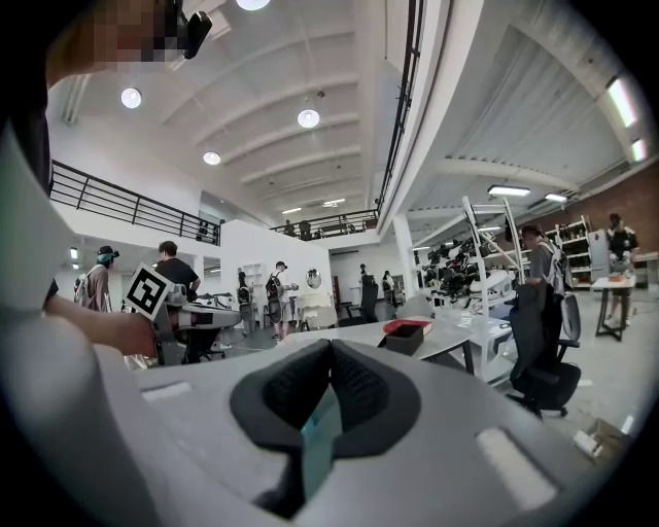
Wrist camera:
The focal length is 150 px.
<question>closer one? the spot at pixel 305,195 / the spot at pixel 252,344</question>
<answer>The spot at pixel 252,344.</answer>
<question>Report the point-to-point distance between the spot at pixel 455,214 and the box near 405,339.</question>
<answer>4.43 m.</answer>
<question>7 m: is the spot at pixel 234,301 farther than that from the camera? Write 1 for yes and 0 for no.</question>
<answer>0</answer>
